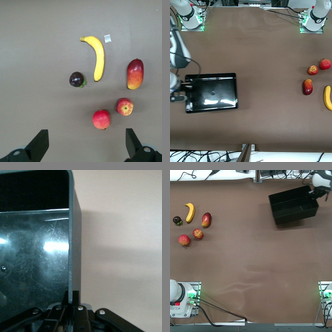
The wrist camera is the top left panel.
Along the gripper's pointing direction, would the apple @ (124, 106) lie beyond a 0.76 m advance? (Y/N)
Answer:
N
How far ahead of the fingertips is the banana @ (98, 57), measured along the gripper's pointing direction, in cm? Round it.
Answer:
36 cm
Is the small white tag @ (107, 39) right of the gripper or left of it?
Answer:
right
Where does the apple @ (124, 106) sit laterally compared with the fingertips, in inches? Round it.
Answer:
right 5 in
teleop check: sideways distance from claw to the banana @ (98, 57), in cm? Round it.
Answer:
right 2 cm
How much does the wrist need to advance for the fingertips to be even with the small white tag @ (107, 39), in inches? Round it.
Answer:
15 in
